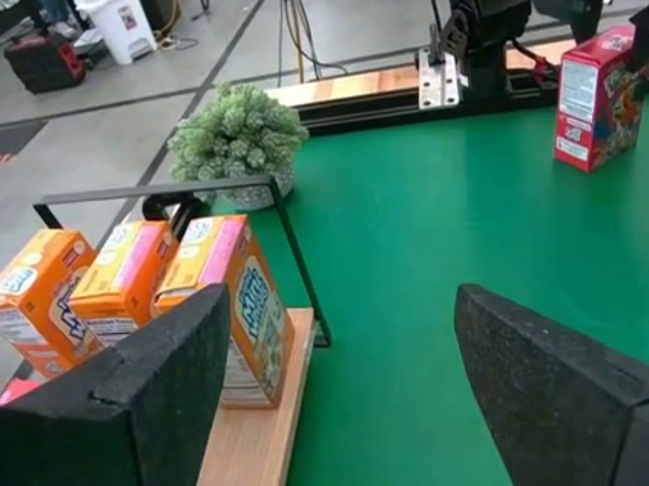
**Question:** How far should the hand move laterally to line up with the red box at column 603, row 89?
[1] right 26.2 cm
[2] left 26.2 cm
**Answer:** 1

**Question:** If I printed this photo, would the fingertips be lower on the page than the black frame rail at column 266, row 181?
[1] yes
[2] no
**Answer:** 1

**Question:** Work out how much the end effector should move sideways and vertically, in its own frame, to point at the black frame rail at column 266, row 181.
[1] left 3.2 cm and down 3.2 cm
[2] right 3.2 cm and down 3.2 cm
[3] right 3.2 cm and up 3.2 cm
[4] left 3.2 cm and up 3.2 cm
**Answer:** 1

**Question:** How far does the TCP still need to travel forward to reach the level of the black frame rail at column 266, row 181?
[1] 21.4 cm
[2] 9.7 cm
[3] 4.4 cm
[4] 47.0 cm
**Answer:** 1

